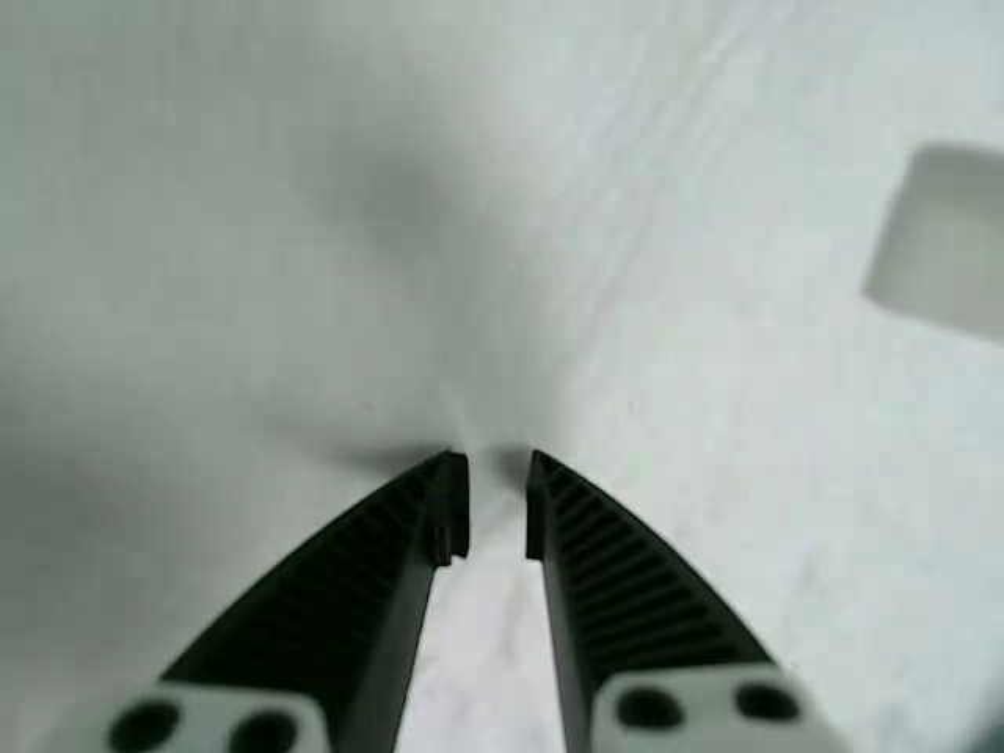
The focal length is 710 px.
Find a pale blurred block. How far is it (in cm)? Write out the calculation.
Position in the image: (942, 259)
Edge pixels: (931, 321), (977, 148)
Span in the image = sqrt((977 - 931)^2 + (321 - 148)^2) = 179 px
Real span: about 3.7 cm
Depth = focal length * real span / span in the image = 710 * 3.7 / 179 = 14.7 cm
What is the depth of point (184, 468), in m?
0.152
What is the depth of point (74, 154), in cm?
13.2
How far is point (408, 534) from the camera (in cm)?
11.1
